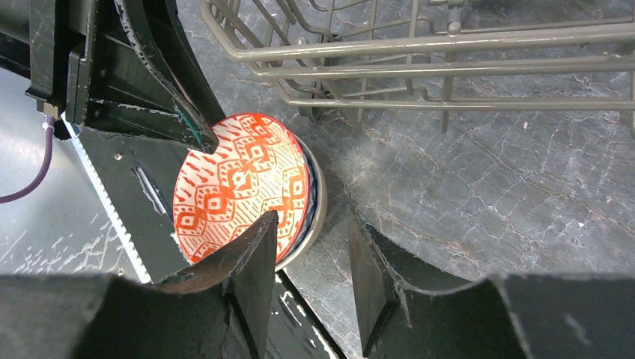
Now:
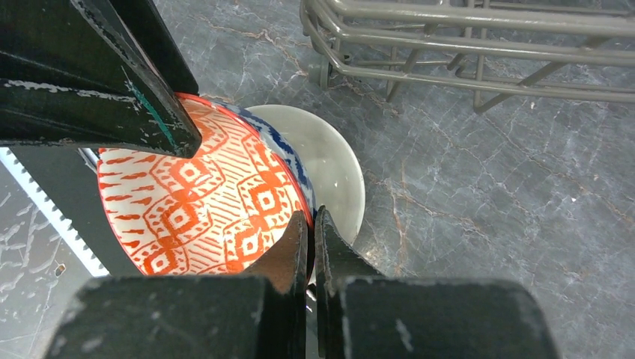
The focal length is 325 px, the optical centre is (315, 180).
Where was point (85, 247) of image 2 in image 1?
[137, 256]
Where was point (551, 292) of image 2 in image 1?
hidden
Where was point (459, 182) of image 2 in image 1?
[446, 206]
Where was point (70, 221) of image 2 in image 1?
[130, 235]
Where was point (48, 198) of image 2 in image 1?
[119, 218]
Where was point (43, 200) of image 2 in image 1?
[116, 219]
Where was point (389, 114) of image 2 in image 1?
[377, 142]
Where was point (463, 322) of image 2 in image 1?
on the gripper
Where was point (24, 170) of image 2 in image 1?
[107, 196]
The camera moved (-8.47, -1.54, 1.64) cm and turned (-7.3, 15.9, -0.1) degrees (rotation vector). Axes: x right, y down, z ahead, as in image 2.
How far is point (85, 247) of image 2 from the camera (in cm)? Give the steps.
In image 1: (137, 256)
Lens distortion: small
Corrected for the turn = (137, 256) rotated by (7.3, -15.9, 0.1) degrees = (1, 225)
Parallax in x = 1 − 85 = -84 px
Pixels from centre = 1 − 315 = -314 px
Depth = (focal length × move right − pixels from centre × move ahead) ÷ parallax = (325 × (-8.47) − (-314) × 1.64) ÷ (-84) = (-2752.75 − (-514.96)) ÷ (-84) = -2237.79 ÷ (-84) = 26.6 cm
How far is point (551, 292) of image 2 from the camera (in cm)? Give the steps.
In image 1: hidden, so can't triangulate
Depth by eye ≈ 24.3 cm
